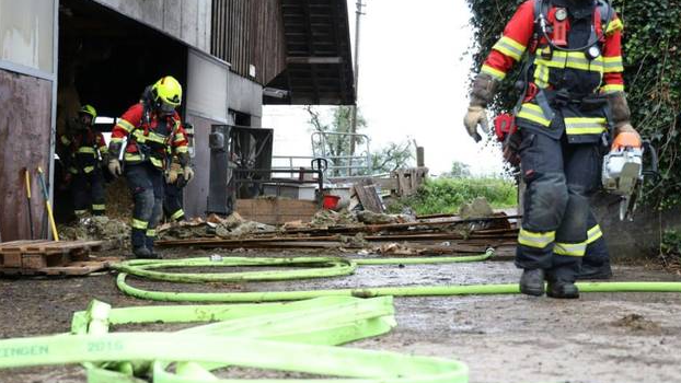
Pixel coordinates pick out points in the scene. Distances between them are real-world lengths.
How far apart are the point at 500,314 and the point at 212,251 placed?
602cm

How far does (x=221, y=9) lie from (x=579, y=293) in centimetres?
1238

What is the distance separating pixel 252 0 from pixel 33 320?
48.8 feet

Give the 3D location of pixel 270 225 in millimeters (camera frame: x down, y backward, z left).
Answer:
(543, -12947, 1095)

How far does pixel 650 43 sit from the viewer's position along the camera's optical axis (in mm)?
7031

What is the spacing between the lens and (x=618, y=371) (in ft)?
9.05

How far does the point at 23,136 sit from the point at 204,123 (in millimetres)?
6729

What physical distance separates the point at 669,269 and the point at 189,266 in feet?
13.8

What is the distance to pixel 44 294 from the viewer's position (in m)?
5.52

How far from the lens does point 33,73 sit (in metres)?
9.03

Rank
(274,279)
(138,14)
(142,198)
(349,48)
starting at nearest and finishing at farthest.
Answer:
1. (274,279)
2. (142,198)
3. (138,14)
4. (349,48)

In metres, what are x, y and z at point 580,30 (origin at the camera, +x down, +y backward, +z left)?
(-0.99, -4.99, -1.47)

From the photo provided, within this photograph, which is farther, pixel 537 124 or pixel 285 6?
pixel 285 6

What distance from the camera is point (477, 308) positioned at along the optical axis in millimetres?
4550

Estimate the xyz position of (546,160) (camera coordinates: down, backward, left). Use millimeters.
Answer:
(-183, -4797, -1210)

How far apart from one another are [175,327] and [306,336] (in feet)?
3.19

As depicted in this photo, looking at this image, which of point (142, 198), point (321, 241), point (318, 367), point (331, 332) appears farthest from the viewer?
point (321, 241)

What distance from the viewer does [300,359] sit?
93.8 inches

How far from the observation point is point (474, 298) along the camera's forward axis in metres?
5.03

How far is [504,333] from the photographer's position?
363cm

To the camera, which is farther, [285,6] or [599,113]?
[285,6]

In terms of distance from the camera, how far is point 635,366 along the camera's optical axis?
9.35ft

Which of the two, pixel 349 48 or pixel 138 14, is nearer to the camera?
pixel 138 14
